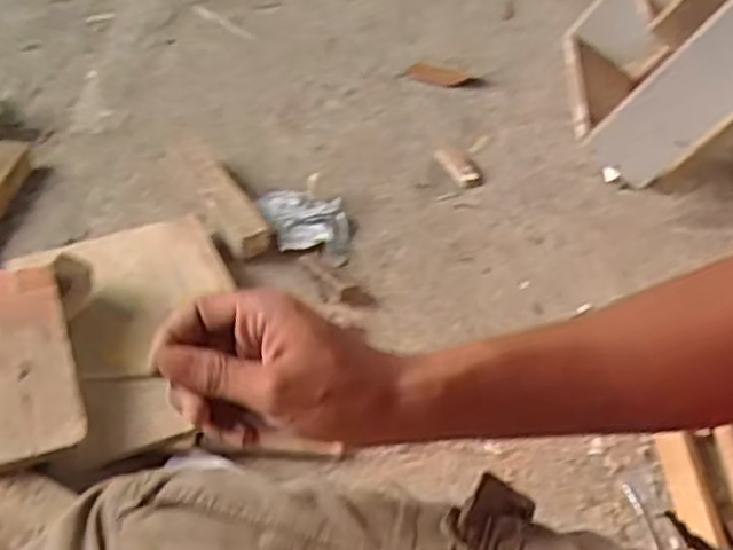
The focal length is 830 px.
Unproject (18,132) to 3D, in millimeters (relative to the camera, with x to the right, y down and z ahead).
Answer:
(-498, -204, 1167)

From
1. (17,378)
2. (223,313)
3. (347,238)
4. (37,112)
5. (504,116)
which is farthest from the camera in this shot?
(504,116)

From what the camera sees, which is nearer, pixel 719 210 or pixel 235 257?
pixel 235 257

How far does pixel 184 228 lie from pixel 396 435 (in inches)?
26.48

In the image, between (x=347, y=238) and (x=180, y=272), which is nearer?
(x=180, y=272)

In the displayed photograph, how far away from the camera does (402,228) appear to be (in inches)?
44.50

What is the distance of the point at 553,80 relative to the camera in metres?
1.403

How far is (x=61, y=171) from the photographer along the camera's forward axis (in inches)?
45.70

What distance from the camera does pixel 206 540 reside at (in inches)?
17.00

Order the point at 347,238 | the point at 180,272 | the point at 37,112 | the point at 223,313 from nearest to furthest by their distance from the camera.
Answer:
the point at 223,313 < the point at 180,272 < the point at 347,238 < the point at 37,112

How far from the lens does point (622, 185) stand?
1.223m

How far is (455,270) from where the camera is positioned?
1.083 m

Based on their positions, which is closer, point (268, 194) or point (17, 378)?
point (17, 378)

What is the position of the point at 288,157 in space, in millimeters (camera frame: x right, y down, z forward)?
(-116, -174, 1223)

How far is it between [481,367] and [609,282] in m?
0.733

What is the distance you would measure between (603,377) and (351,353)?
13.2 centimetres

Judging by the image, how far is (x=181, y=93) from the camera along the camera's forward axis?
1.330 meters

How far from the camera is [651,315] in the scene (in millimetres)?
440

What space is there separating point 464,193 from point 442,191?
33 mm

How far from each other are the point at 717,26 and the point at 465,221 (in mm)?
390

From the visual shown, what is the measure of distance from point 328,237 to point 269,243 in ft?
0.254

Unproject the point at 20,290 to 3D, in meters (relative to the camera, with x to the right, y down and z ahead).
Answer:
(-0.362, 0.016, 0.851)

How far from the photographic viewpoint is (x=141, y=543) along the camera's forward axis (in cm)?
44.0
